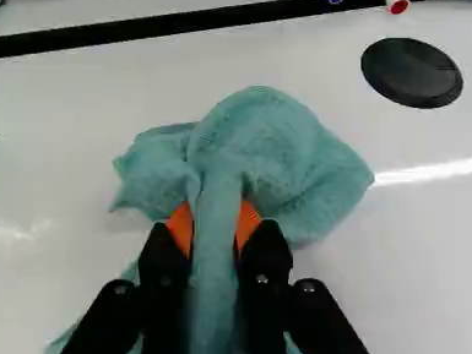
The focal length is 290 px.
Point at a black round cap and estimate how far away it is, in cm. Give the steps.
Pixel: (405, 69)
Edge pixels: (365, 53), (459, 93)
Apparent size = √((459 − 365)² + (93 − 53)²) = 102 px
Physical size ≈ 9.0 cm
Distance = focal length × physical size ÷ apparent size = 290 × 9.0 ÷ 102 = 25.6 cm
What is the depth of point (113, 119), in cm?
25.7
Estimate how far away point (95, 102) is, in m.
0.267
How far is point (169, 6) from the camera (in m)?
0.321
